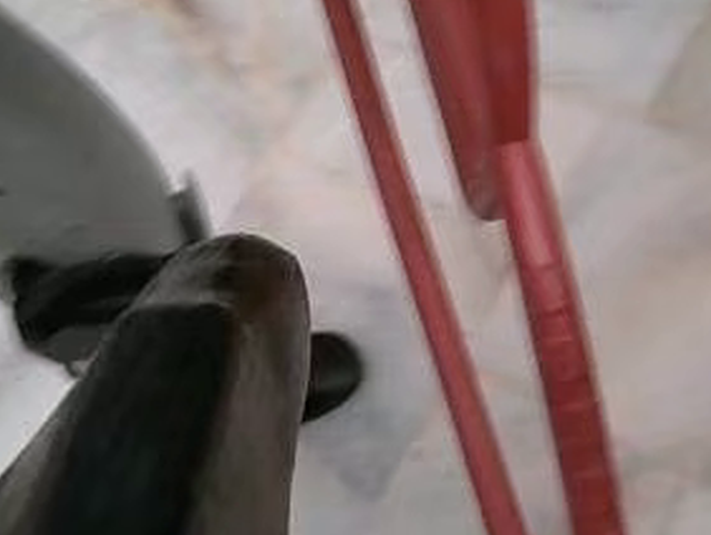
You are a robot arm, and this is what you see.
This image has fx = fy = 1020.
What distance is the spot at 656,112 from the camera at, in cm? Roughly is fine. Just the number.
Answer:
90
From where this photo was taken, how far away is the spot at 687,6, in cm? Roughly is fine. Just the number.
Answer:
95
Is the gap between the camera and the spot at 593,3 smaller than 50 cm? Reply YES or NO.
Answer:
NO
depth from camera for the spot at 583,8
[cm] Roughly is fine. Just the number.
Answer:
97
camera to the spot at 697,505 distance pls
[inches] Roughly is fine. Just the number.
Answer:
29
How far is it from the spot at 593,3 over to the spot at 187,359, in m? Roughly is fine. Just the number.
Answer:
0.96
